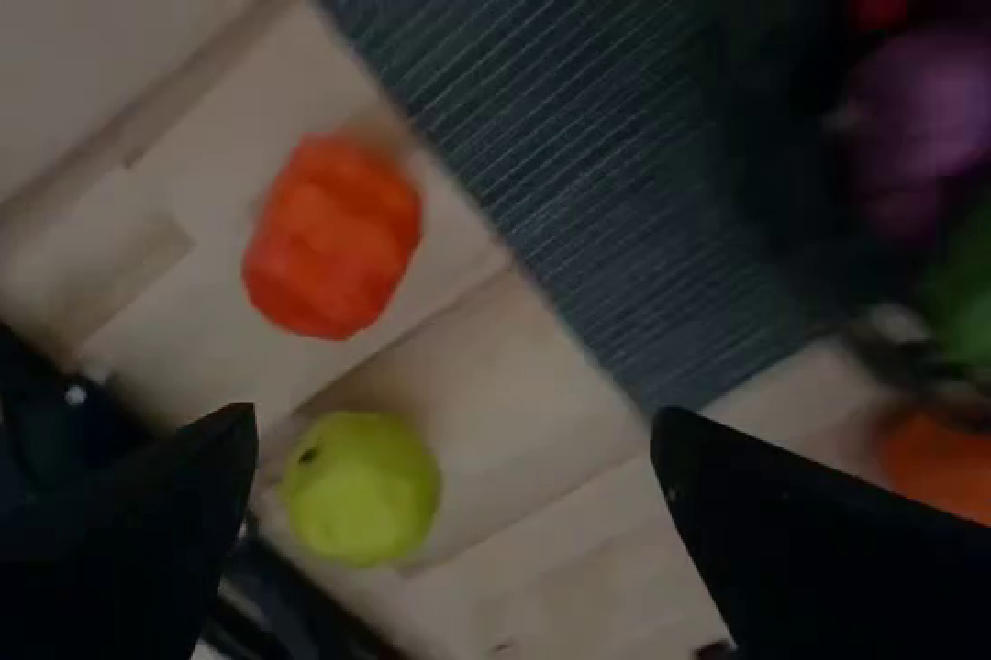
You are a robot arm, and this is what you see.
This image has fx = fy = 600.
Is the orange-red fruit at pixel (336, 241) closer to the left or right edge of the photo?
left
Rotating the picture 90 degrees counterclockwise, which would sit farther left, the yellow-green fruit at pixel (362, 484) or the orange-red fruit at pixel (336, 241)?
the orange-red fruit
After flipping this image so top swaps with bottom, is the orange-red fruit at pixel (336, 241) on the left or right?
left
